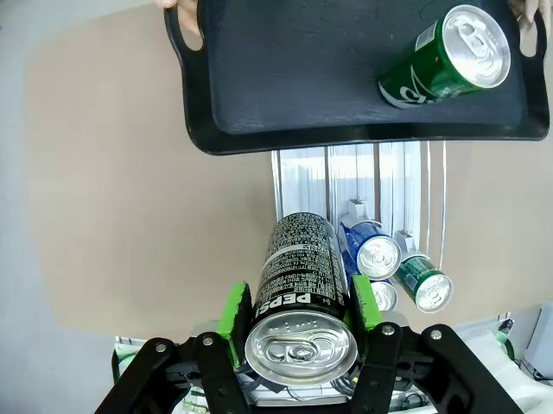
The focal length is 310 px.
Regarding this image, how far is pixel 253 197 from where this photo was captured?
0.467 metres

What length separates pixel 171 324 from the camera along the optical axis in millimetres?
515

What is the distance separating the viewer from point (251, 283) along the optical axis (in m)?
0.494

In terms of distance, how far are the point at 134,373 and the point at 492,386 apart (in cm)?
11.6

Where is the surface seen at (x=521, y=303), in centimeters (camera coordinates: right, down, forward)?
(51.7, 19.5, 49.2)

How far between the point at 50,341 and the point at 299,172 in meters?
2.227

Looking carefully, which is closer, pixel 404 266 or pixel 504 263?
pixel 404 266

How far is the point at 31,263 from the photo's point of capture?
5.026ft

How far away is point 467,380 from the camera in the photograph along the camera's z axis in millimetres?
73

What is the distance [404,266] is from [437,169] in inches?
6.82

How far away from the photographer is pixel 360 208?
1.430 ft

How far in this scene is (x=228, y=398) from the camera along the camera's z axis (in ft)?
0.261

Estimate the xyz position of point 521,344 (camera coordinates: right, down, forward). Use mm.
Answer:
(1695, 925, 1530)

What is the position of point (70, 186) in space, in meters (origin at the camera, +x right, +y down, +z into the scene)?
(-0.367, -0.043, 0.475)

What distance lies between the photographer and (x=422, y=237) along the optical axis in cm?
47.0

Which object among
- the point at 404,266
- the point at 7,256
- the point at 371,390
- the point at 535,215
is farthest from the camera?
the point at 7,256

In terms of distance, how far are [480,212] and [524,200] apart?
0.115 m

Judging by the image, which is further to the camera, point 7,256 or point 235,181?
point 7,256

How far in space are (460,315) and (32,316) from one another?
239.1cm

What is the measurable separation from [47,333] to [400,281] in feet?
7.468

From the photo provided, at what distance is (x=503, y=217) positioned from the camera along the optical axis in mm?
461

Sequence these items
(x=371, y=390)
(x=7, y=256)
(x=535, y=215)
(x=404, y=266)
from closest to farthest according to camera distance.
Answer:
(x=371, y=390), (x=404, y=266), (x=535, y=215), (x=7, y=256)

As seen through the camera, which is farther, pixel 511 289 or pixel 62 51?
pixel 511 289
